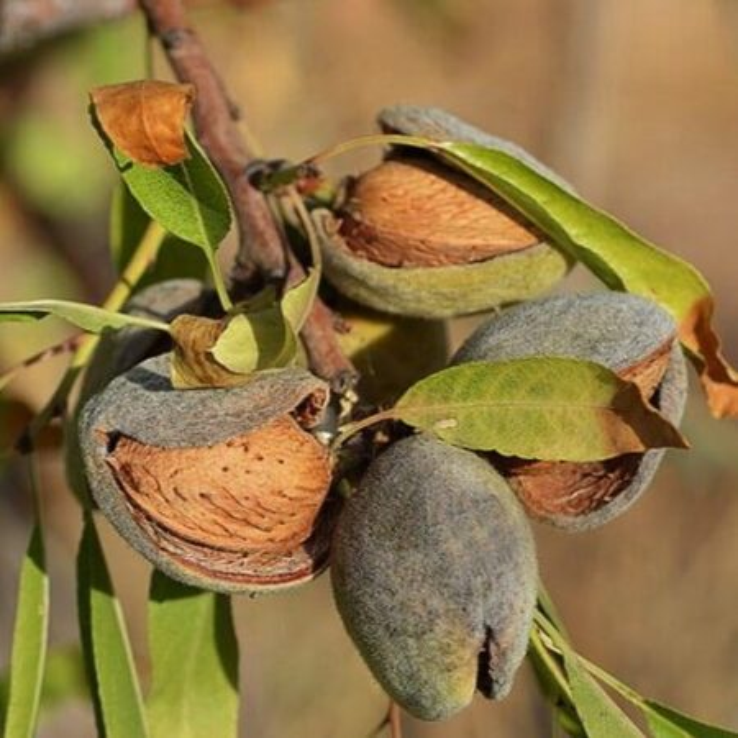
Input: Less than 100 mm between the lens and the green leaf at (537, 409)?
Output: no
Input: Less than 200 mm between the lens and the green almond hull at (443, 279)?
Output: no
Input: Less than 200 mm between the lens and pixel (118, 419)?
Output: no
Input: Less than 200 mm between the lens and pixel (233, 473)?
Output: no
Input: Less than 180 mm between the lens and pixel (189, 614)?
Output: no
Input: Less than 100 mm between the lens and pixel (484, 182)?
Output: no
